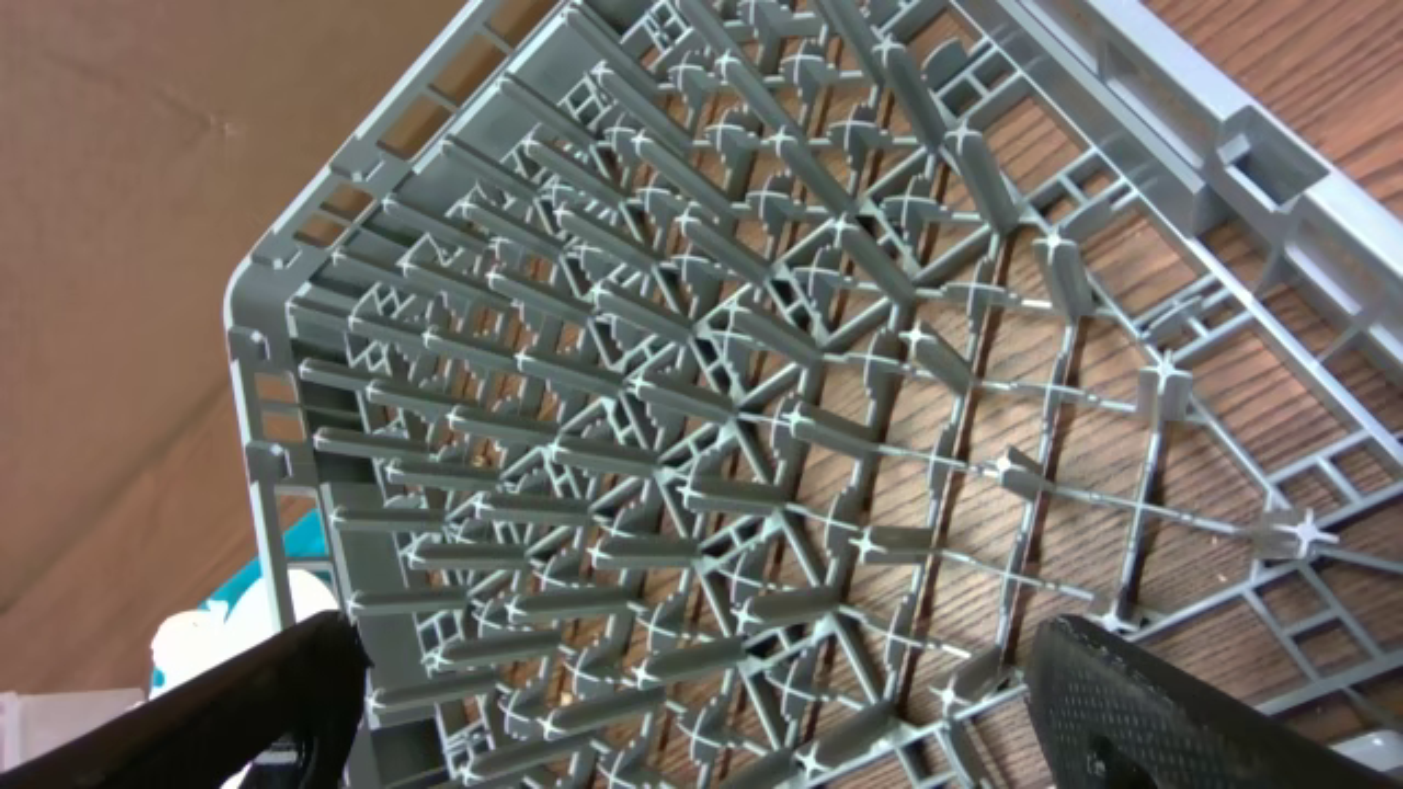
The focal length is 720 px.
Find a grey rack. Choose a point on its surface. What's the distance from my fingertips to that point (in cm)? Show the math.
Where the fingertips would meet: pixel (693, 653), depth ≈ 9.5 cm
Grey rack: pixel (518, 551), depth ≈ 41.2 cm
Ahead = object depth - fingertip depth = 41.2 - 9.5 = 31.7 cm
Right of the fingertips ≈ -10.2 cm
Down from the fingertips ≈ 5.8 cm
Distance = √(ahead² + right² + down²) = √(31.7² + (-10.2)² + 5.8²) = 33.8 cm
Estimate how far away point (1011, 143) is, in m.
0.320
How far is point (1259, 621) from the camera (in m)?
0.242
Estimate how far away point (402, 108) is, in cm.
43.2
